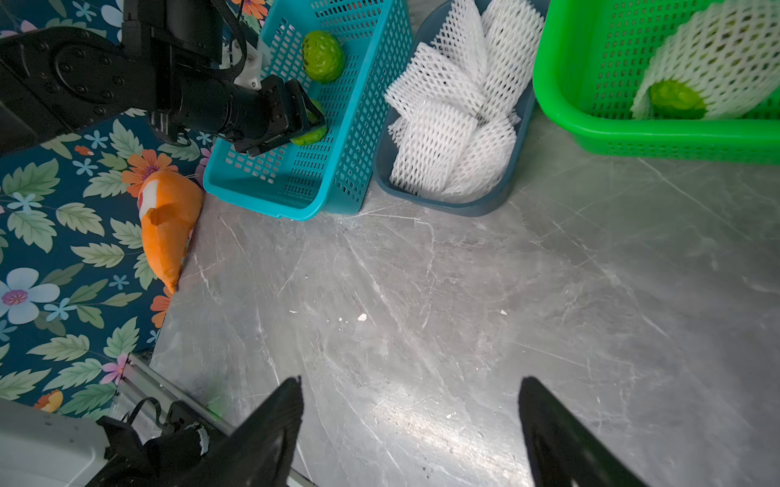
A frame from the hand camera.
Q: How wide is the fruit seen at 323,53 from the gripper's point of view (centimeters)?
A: Approximately 7.0 centimeters.
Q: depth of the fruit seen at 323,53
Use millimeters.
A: 450 millimeters from the camera.
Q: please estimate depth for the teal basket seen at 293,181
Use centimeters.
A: The teal basket seen at 293,181 sits about 48.6 centimeters away.
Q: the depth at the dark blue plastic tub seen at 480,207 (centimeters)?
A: 27.1 centimeters.
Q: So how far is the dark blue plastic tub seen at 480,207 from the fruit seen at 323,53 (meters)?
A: 0.376 meters
